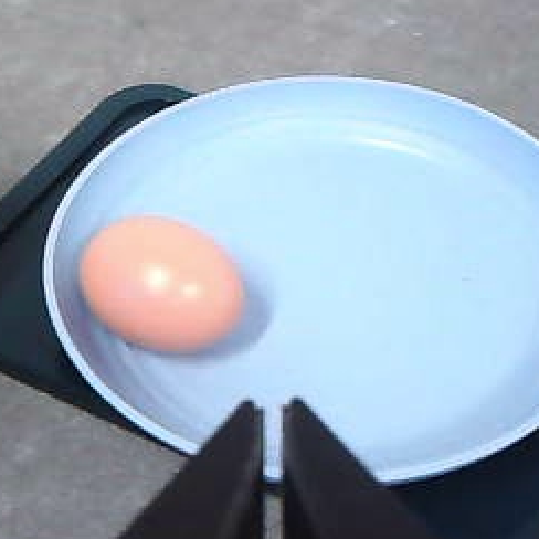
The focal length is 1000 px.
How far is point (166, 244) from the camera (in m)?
0.326
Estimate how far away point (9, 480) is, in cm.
31.4
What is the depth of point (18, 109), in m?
0.457
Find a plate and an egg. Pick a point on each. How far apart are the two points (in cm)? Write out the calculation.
Plate: pixel (429, 263), depth ≈ 37.3 cm
Egg: pixel (157, 281), depth ≈ 31.8 cm
Gap in the image plane ≈ 9.5 cm
Depth gap = 37.3 - 31.8 = 5.5 cm
Distance = sqrt(gap in the image plane^2 + depth gap^2) = sqrt(9.5^2 + 5.5^2) = 11.0 cm
